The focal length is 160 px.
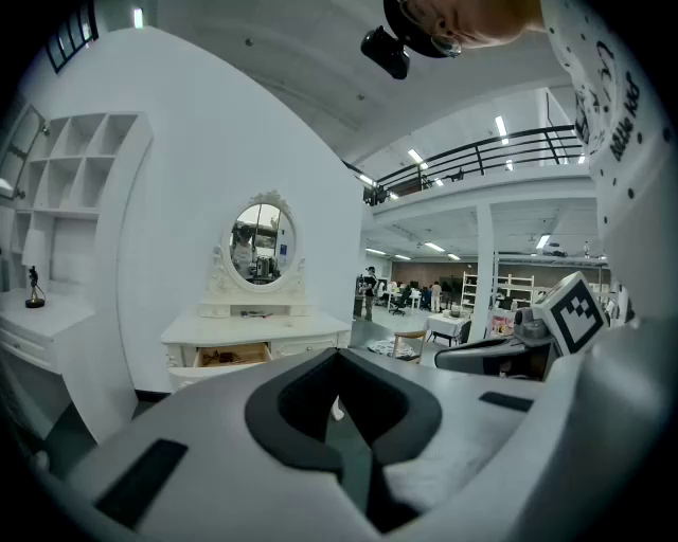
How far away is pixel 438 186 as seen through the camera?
2.705 m

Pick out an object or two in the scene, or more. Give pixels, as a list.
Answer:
- oval mirror (262, 240)

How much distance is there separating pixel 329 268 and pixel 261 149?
109.9cm

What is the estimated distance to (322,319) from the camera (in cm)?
109.3

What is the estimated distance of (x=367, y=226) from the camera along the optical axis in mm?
4260

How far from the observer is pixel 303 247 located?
3.963 ft

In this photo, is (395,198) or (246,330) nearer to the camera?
(246,330)

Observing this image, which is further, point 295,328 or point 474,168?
point 474,168

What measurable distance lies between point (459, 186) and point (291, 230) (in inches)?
120.36

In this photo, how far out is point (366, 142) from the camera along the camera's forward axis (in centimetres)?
433.0

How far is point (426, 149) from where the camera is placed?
420.8 cm

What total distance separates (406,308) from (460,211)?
4.135m

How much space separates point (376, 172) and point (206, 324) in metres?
6.176

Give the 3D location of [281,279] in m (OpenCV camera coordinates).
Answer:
(-0.414, 0.065, 1.111)

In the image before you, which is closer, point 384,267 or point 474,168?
point 474,168

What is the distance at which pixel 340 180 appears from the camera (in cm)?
141.8

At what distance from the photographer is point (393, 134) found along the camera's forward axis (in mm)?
3873

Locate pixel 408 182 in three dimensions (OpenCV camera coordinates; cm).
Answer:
(164.3, -209.9, 334.0)
